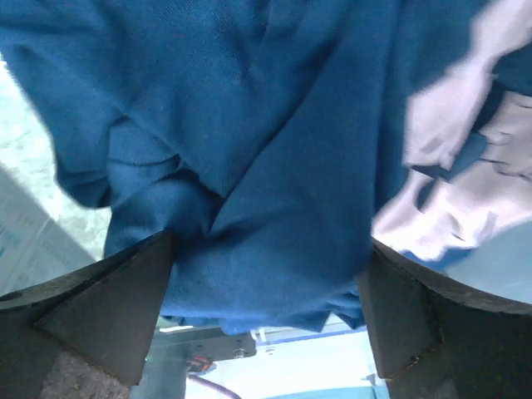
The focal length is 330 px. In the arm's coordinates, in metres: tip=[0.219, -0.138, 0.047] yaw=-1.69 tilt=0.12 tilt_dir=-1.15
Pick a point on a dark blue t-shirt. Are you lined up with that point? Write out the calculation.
Dark blue t-shirt: at (275, 125)
Going straight down, the gripper lands at: (261, 237)
Error right in the image ≈ 0.008 m
Error up in the image ≈ 0.054 m
Image right, in the arm's axes = (cos(yaw), sin(yaw)) = (cos(-1.69), sin(-1.69)) = (-0.119, -0.993)
Image up, in the arm's axes = (-sin(yaw), cos(yaw)) = (0.993, -0.119)
Move = error right · image right + error up · image up = 0.008 · (-0.119, -0.993) + 0.054 · (0.993, -0.119) = (0.053, -0.014) m
Target = tip + move = (0.219, -0.138) + (0.053, -0.014) = (0.272, -0.152) m
Distance to move = √(0.053² + (-0.014)²) = 0.055 m
Lined up (within 0.02 m)? 0.055 ≥ 0.02, so no
